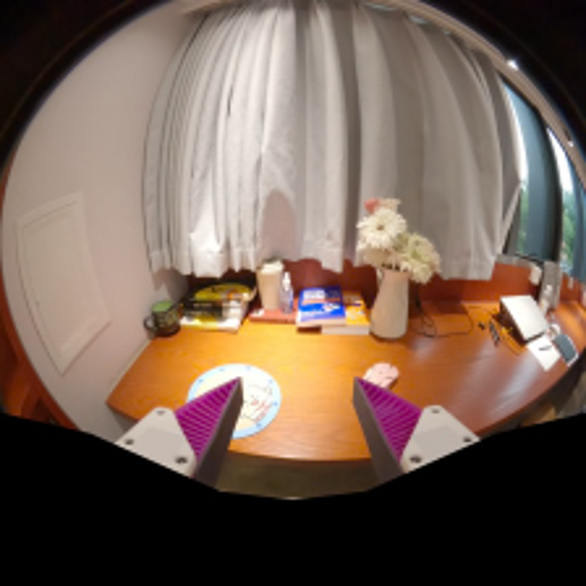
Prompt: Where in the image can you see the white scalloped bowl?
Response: Not in the image.

Prompt: Give me the range from the camera to the curved wooden desk at pixel column 315, row 367. (in cm) A rough figure will do.
Response: About 55 centimetres.

